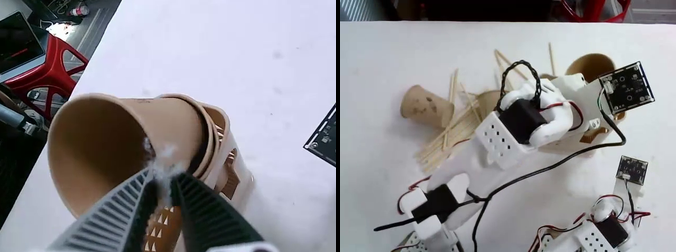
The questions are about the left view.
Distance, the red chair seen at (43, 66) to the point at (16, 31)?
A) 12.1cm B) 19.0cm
B) 19.0cm

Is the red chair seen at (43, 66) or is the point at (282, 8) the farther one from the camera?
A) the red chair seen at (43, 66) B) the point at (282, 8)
A) the red chair seen at (43, 66)

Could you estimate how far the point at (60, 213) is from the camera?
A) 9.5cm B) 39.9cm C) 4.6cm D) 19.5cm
B) 39.9cm

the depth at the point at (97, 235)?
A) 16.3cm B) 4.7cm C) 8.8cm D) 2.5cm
C) 8.8cm

